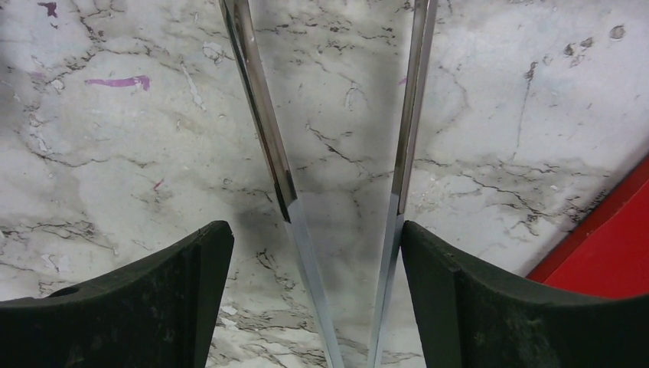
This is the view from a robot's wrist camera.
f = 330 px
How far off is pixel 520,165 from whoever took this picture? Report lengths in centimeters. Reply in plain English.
Pixel 520,165 is at a depth of 15.6 centimeters.
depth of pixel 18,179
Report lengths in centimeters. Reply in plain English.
Pixel 18,179 lies at roughly 15.3 centimeters from the camera.
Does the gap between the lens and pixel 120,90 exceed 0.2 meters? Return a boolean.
False
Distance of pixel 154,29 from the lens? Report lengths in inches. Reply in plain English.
The camera is separated from pixel 154,29 by 5.1 inches.
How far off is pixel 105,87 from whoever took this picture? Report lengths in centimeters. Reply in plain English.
The distance from the camera to pixel 105,87 is 13.8 centimeters.
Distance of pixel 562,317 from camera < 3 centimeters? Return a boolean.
False
